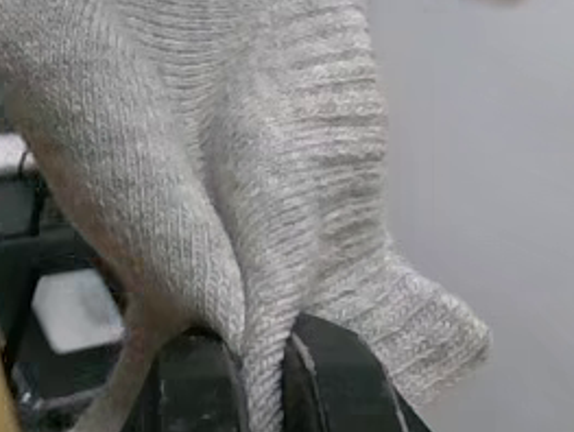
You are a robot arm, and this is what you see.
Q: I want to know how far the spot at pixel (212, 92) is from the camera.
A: Looks like 11.9cm.
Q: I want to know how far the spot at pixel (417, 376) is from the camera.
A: Looks like 12.1cm.
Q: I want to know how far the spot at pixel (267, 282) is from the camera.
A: Looks like 10.1cm.
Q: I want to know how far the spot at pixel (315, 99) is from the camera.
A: Looks like 12.1cm.
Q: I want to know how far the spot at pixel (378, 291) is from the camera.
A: Looks like 11.9cm.
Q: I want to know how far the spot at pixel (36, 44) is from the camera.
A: Looks like 10.6cm.
